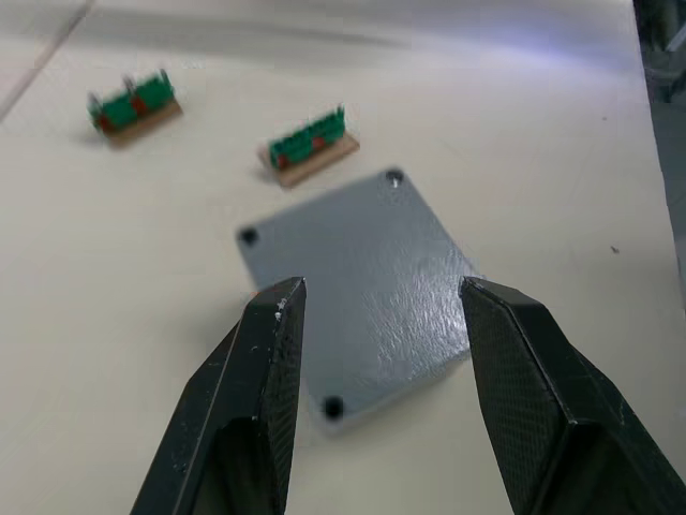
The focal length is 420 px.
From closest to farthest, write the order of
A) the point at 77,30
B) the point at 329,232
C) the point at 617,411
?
the point at 617,411
the point at 329,232
the point at 77,30

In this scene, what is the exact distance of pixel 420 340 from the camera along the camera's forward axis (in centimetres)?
14.3

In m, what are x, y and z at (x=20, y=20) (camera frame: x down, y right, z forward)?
(-0.181, -0.247, 0.318)

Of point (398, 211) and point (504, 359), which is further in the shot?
point (398, 211)

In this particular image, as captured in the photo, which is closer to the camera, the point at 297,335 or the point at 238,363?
the point at 238,363

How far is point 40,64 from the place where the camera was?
29.1cm

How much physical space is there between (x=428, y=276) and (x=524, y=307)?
0.08 m

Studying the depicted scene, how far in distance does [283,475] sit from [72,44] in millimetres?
356

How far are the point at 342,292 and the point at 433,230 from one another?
0.146ft

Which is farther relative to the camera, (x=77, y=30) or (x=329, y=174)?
(x=77, y=30)

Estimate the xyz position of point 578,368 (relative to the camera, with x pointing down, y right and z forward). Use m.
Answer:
(0.016, 0.035, 0.062)

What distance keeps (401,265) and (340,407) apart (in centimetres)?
5.5

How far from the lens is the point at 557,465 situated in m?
0.06

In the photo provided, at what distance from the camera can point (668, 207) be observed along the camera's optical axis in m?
0.25

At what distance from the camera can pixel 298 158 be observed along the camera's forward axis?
254 millimetres

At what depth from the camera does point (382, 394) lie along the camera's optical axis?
0.438 feet

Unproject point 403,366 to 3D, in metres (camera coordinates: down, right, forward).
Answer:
(0.035, 0.020, 0.138)

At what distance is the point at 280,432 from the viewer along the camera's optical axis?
6.9 centimetres

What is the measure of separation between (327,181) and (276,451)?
199 mm

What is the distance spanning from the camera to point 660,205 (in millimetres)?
251

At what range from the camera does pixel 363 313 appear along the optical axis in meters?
0.15

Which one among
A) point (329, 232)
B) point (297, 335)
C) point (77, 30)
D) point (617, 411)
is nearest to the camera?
point (617, 411)

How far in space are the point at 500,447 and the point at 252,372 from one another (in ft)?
0.16
